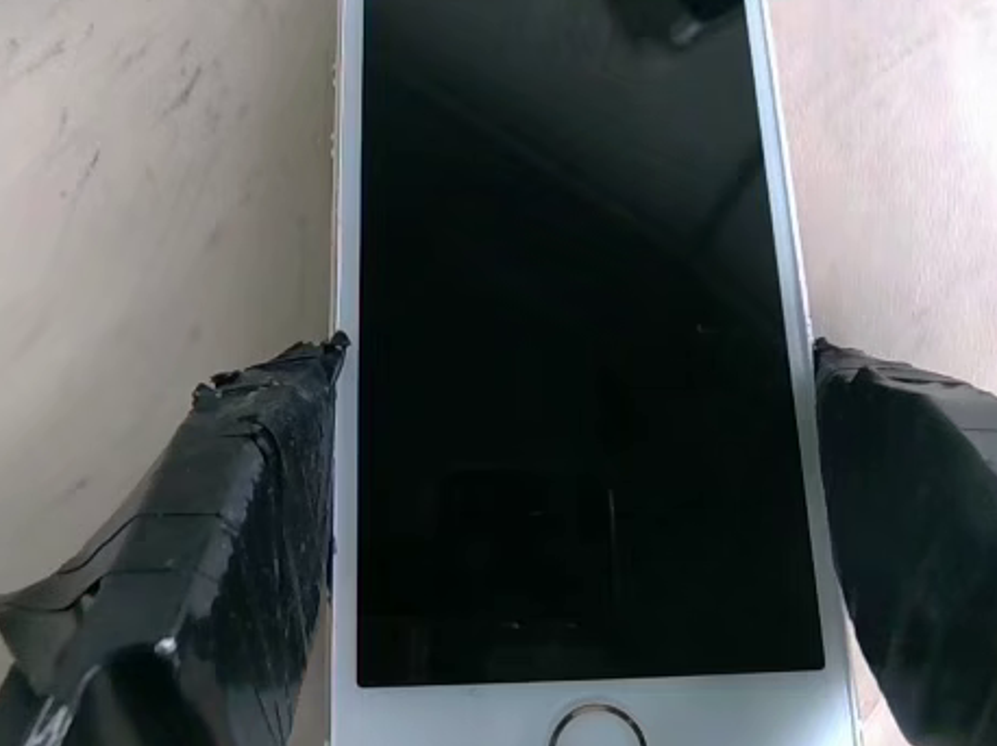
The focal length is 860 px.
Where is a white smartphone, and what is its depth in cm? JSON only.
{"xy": [593, 642], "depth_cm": 8.8}
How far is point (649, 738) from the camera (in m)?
0.086
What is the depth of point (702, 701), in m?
0.086
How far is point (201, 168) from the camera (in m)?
0.114
